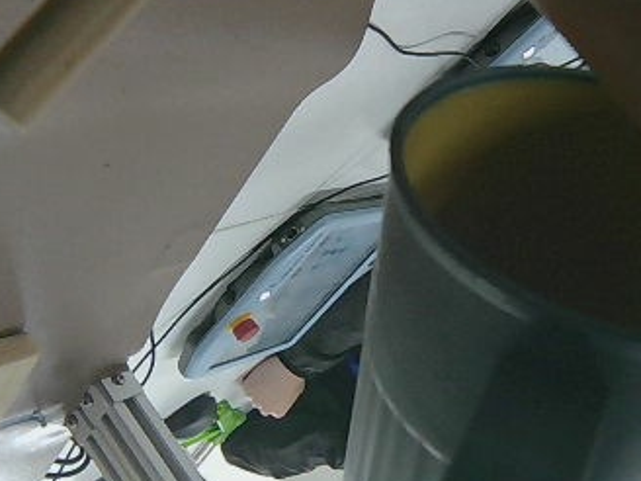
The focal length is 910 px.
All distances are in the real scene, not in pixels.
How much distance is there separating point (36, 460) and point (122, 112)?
0.43 m

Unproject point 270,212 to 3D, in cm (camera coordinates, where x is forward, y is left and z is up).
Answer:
(93.2, 4.9, 2.8)

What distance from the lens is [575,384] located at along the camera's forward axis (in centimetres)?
13.7

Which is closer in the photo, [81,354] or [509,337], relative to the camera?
[509,337]

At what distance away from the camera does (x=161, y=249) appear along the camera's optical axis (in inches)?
22.53

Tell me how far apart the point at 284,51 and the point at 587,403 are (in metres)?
0.35

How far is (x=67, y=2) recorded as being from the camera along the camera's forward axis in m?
0.15

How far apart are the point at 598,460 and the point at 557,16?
0.07 metres

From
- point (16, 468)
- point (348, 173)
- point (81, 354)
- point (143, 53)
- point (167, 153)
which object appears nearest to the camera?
point (143, 53)

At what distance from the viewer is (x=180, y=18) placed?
395 mm

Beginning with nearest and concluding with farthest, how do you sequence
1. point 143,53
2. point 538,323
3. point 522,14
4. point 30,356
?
point 538,323 → point 143,53 → point 30,356 → point 522,14

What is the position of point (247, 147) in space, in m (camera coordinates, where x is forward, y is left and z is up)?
(0.529, 0.041, 0.052)

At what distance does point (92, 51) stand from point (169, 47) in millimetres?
257

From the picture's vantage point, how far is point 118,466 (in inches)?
26.70

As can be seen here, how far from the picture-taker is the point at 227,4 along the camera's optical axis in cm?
40.6

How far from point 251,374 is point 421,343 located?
4.155 feet

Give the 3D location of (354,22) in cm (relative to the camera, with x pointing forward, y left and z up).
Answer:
(48.2, -1.8, 11.3)

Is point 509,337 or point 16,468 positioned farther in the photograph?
point 16,468

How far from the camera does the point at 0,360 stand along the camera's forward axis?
0.53m

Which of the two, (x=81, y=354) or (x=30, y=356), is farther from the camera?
(x=81, y=354)

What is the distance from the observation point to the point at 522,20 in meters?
0.88

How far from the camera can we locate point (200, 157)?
0.51 meters

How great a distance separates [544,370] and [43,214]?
1.186 ft
